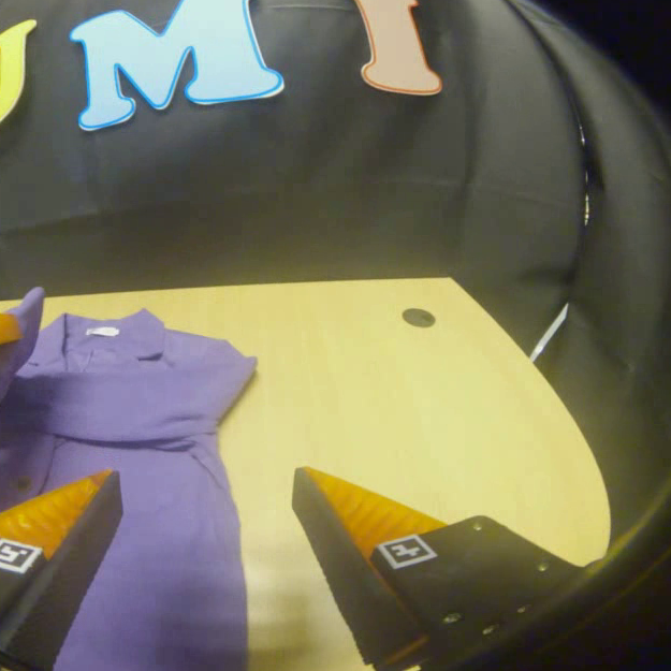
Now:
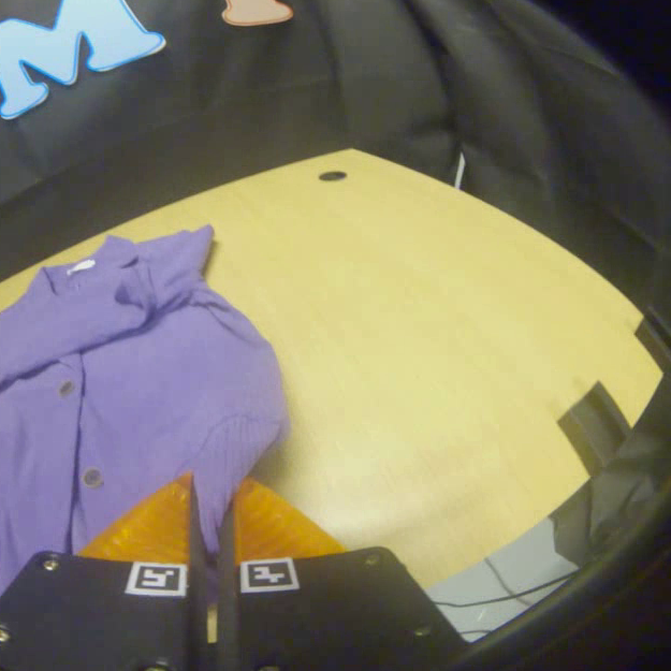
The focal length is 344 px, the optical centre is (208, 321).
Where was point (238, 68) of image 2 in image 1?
[359, 142]
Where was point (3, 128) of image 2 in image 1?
[78, 138]
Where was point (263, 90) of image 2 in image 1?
[381, 181]
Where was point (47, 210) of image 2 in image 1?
[95, 246]
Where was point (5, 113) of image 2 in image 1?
[84, 122]
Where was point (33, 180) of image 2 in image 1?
[91, 209]
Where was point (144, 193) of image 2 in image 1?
[204, 263]
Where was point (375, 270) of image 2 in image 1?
[405, 485]
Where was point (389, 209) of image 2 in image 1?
[463, 389]
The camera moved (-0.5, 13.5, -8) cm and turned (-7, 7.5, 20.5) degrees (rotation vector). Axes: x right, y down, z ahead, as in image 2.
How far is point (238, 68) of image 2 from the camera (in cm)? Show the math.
Match in image 1: (359, 142)
Lens distortion: too large to triangulate
Depth by eye ≈ 49.9 cm
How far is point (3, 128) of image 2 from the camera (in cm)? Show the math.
Match in image 1: (78, 138)
Lens distortion: too large to triangulate
Depth by eye ≈ 50.8 cm
